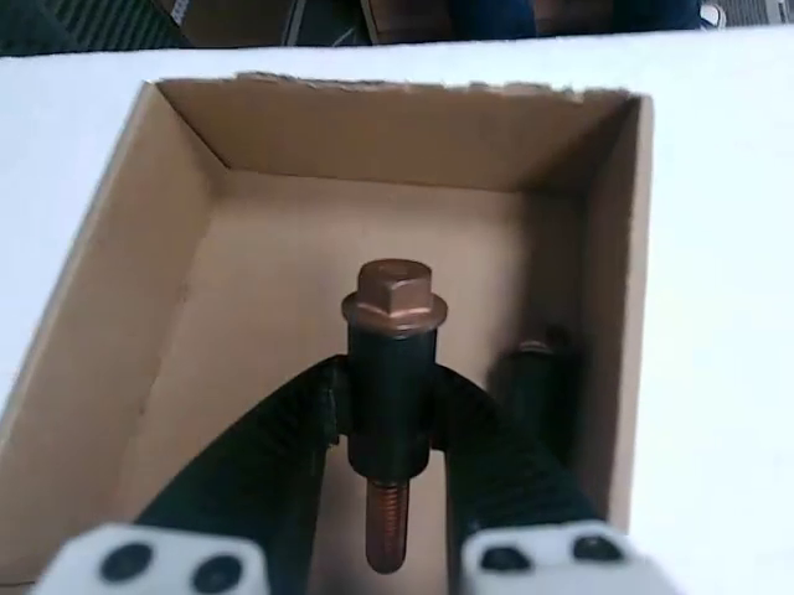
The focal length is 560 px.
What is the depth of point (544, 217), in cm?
19.7
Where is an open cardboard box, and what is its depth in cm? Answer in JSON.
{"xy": [186, 310], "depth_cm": 20.9}
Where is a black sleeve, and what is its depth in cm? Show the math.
Pixel: (387, 403)
Opposite edges: (348, 403), (431, 408)
Size in the image = sqrt((431 - 348)^2 + (408 - 403)^2) = 83 px
Physical size ≈ 1.9 cm
Depth = focal length * physical size / size in the image = 560 * 1.9 / 83 = 12.8 cm
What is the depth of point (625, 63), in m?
0.22
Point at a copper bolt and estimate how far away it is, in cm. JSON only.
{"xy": [395, 303], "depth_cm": 11.4}
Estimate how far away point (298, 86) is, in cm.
17.4
